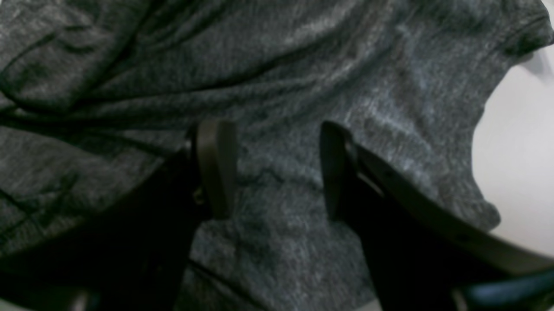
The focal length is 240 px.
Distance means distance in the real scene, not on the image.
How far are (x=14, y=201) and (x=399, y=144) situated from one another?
233 millimetres

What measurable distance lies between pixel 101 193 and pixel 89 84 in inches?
2.64

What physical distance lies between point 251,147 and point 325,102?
0.06m

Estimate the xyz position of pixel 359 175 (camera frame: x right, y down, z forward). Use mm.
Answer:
(27, 6, 79)

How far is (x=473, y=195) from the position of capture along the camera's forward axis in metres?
0.15

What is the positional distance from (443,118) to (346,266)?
4.64 inches

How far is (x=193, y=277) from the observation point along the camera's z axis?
134 millimetres

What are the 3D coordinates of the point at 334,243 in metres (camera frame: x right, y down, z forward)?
(0.034, 0.054, 0.144)

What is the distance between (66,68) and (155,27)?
0.06m

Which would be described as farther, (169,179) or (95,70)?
(95,70)

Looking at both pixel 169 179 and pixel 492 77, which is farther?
pixel 492 77

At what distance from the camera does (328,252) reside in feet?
0.47

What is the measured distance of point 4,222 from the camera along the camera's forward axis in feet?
0.43

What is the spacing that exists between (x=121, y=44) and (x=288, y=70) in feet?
0.35

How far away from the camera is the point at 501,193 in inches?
5.96

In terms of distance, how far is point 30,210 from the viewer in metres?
0.13

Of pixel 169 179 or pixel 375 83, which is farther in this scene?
pixel 375 83

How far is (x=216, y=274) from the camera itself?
13.4 cm

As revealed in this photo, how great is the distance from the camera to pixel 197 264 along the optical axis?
13.5 cm

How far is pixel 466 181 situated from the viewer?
0.500 feet

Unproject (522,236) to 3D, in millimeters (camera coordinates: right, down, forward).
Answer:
(156, 51, 148)
